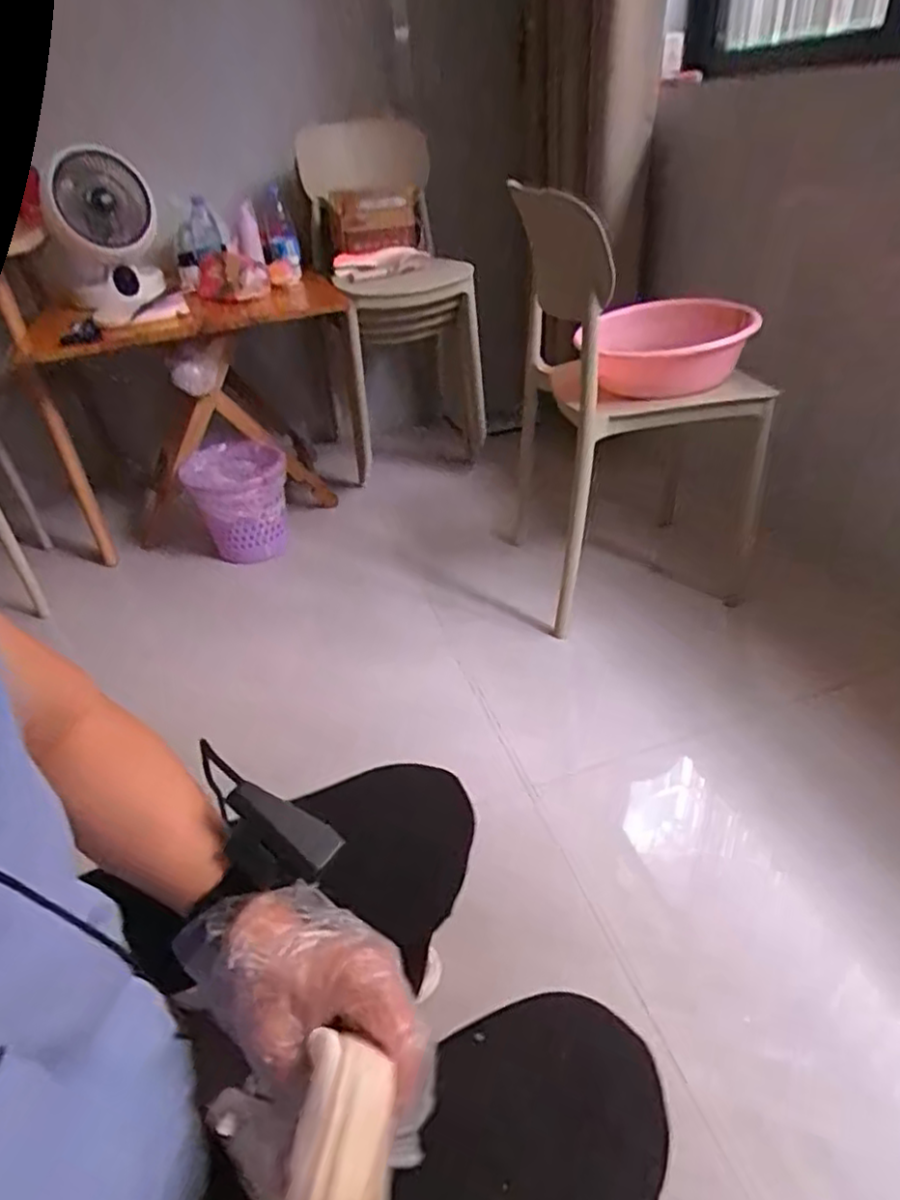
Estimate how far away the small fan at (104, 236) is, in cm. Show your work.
Edge pixels: (91, 144), (113, 327)
Actual size ≈ 38.6 cm
Size in pixels = sqrt((113 - 91)^2 + (327 - 144)^2) = 184 px
Focal length ≈ 680 px
Depth = focal length * actual size / size in pixels = 680 * 38.6 / 184 = 142.7 cm
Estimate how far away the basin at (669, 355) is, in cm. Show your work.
Edge pixels: (598, 327), (761, 327)
Actual size ≈ 28.2 cm
Size in pixels = 761 - 598 = 163 px
Depth = focal length * actual size / size in pixels = 680 * 28.2 / 163 = 117.6 cm
